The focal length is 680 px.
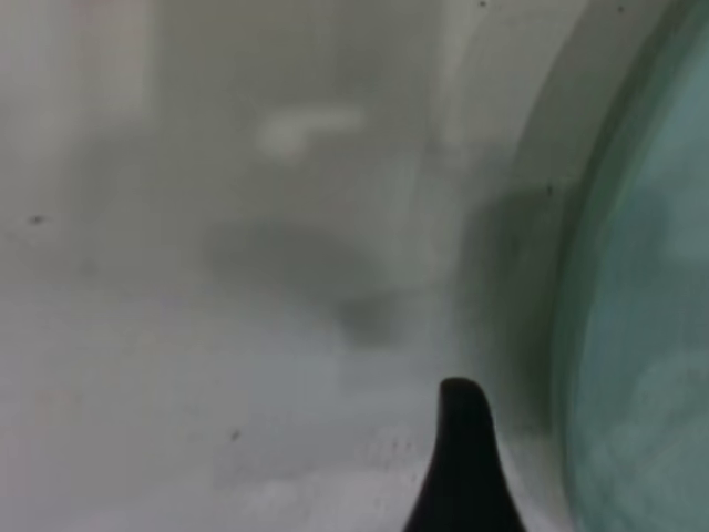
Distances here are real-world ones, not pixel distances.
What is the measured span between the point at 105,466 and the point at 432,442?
7.0 cm

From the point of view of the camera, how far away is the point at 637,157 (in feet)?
0.451

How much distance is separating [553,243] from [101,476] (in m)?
0.105

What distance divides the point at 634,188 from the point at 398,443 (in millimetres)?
74

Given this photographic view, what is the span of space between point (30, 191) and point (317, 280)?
0.052 metres

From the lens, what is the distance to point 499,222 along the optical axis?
13.7cm

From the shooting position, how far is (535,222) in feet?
0.459

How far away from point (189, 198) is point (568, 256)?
79 mm

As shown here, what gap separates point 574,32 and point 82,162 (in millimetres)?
90

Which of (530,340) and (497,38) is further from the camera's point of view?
(530,340)

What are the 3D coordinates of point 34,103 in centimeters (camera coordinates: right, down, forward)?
(-5.2, -2.7, 11.0)

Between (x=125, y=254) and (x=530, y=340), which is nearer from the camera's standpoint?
(x=125, y=254)

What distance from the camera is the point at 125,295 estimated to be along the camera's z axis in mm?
125

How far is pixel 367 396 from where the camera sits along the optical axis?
5.76 inches

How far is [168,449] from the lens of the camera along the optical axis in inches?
5.52

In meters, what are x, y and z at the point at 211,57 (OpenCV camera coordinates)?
(-0.025, -0.036, 0.113)

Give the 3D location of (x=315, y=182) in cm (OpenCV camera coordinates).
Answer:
(-0.9, -1.7, 12.5)

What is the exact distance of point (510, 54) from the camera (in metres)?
0.124

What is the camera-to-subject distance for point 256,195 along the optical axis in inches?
4.87

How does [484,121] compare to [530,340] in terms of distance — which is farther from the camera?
[530,340]

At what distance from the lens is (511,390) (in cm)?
15.6
